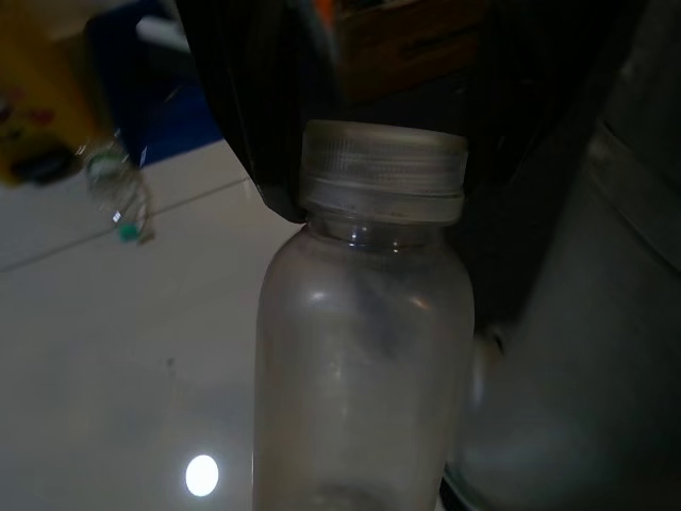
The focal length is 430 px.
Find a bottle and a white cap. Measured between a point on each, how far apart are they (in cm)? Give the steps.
Bottle: at (386, 212), depth ≈ 8.2 cm
White cap: at (391, 175), depth ≈ 7.9 cm
Difference across the image ≈ 0.7 cm
Depth difference = 8.2 − 7.9 = 0.3 cm
Total distance = √(difference across the image² + depth difference²) = √(0.7² + 0.3²) = 0.8 cm
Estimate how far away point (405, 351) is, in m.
0.097
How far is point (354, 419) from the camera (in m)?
0.106
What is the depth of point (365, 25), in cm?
52.1
